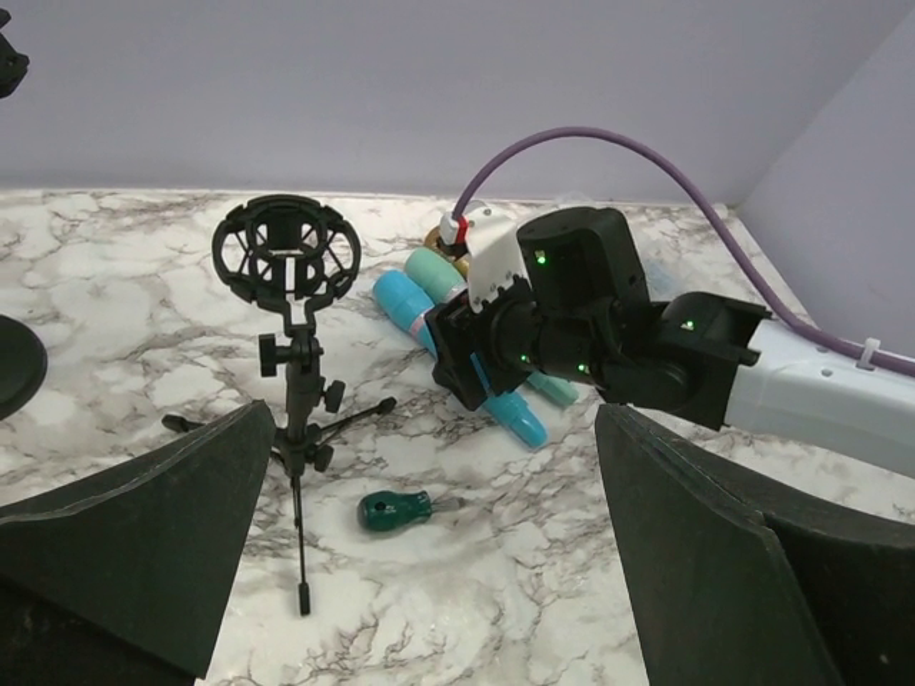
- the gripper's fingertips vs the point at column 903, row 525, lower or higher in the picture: higher
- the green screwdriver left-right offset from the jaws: 5.4 cm left
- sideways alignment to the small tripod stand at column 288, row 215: 11.0 cm left
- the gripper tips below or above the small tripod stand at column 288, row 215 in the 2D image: below
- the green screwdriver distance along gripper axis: 10.8 cm
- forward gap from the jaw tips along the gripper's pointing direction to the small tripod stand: 22.8 cm
